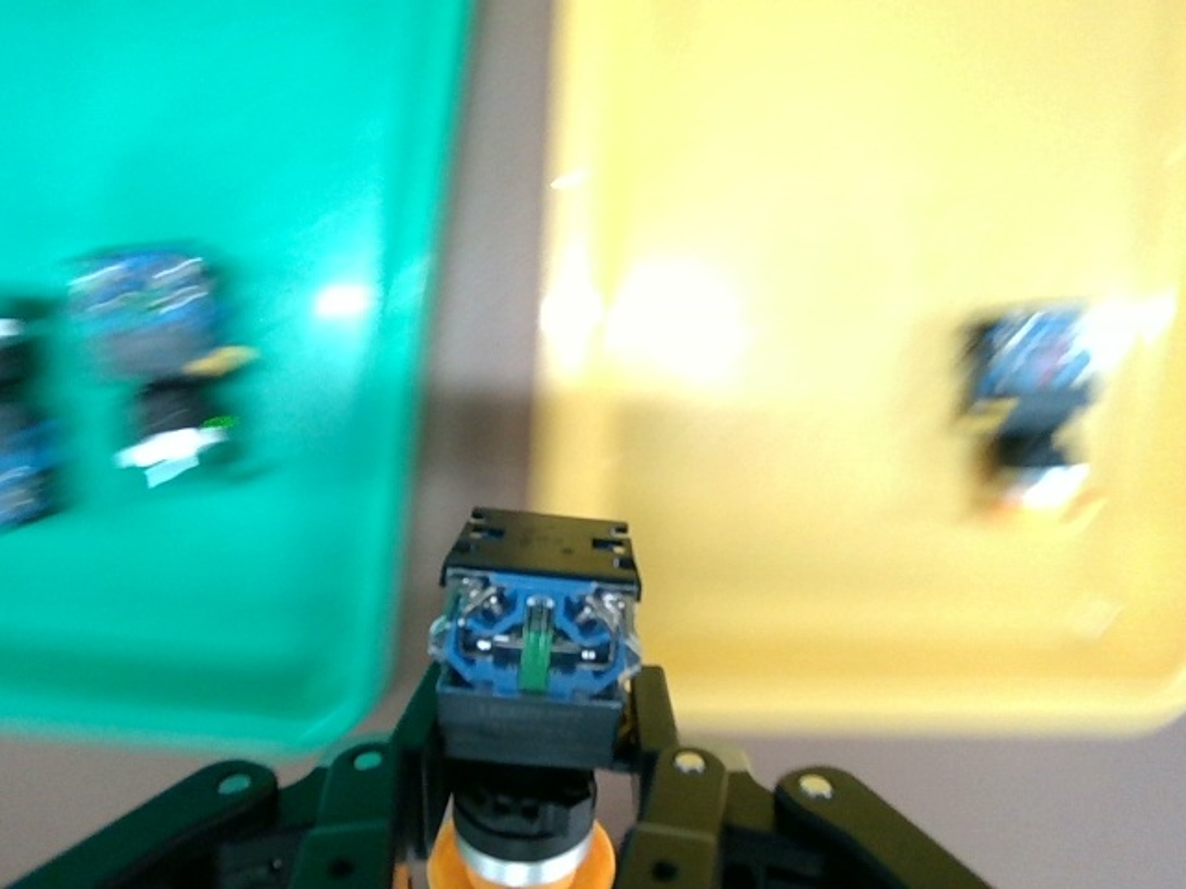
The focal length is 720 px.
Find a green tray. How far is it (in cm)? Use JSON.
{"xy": [212, 606], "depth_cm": 26.1}
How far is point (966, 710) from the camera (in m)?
0.271
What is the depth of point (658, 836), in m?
0.093
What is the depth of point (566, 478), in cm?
24.6
